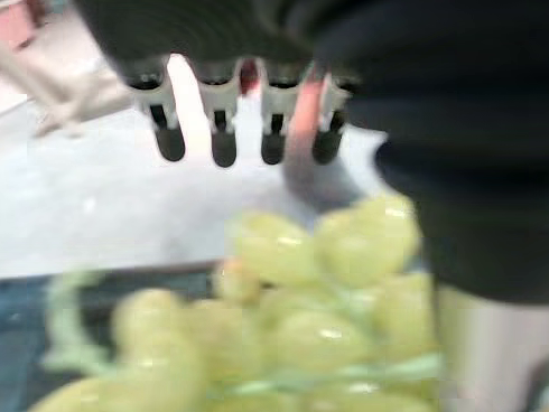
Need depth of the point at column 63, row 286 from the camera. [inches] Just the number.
7
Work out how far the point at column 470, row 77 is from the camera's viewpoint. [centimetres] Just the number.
4
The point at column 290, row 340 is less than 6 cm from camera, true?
no
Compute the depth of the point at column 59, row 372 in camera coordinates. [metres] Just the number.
0.14
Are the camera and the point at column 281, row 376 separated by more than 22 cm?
no
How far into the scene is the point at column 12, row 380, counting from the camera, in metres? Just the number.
0.14
